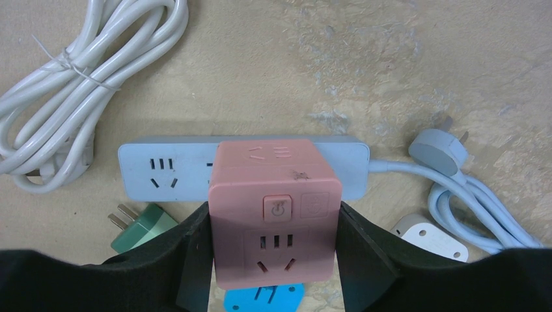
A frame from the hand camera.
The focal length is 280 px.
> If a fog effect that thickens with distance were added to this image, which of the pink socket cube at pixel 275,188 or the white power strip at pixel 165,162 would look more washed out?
The white power strip
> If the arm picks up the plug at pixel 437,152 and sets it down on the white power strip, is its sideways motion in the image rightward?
No
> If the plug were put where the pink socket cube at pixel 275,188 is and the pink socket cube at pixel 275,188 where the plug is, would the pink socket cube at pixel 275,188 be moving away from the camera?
Yes
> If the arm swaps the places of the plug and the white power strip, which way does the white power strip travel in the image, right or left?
Right
